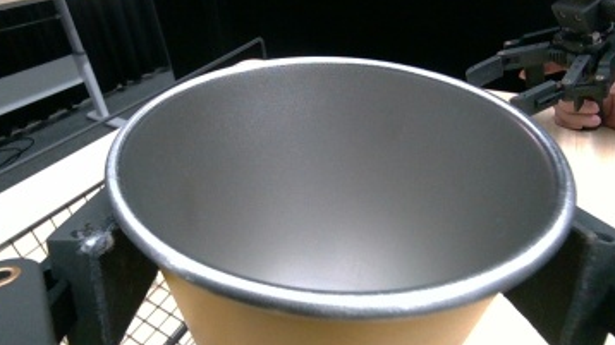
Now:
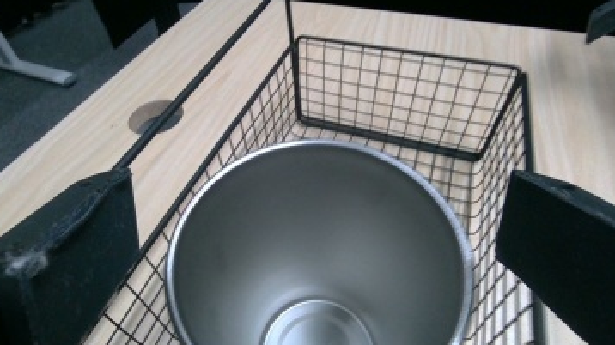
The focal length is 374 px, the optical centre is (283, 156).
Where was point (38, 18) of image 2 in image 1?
[130, 84]
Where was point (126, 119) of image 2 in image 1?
hidden
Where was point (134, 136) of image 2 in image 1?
hidden
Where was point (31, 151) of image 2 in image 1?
[106, 137]
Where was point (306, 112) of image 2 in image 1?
hidden
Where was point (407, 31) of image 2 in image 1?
hidden
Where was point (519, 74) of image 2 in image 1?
hidden
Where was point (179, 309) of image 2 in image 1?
on the gripper
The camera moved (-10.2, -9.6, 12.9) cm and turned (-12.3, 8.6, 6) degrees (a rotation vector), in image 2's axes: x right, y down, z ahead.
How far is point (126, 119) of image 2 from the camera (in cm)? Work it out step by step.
Same point in image 1: hidden, so can't triangulate
Depth ≈ 34.1 cm
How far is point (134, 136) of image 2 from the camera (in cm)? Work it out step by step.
Same point in image 1: hidden, so can't triangulate
Depth ≈ 32.5 cm
